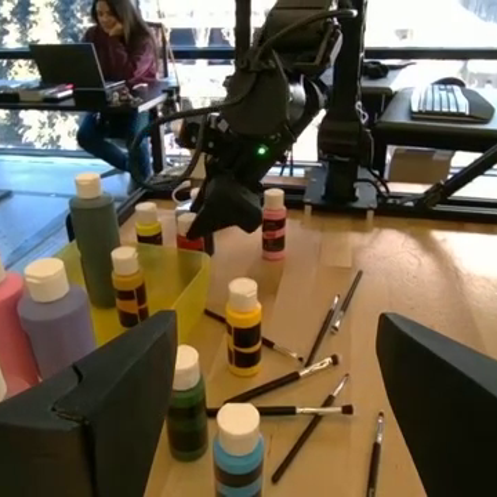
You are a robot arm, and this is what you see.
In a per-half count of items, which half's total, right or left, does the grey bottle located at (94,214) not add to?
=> right
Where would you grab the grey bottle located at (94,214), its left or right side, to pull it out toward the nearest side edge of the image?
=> left
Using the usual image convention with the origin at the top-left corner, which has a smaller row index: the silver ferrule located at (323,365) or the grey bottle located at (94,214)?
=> the grey bottle
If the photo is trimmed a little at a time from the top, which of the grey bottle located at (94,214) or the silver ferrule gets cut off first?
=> the grey bottle
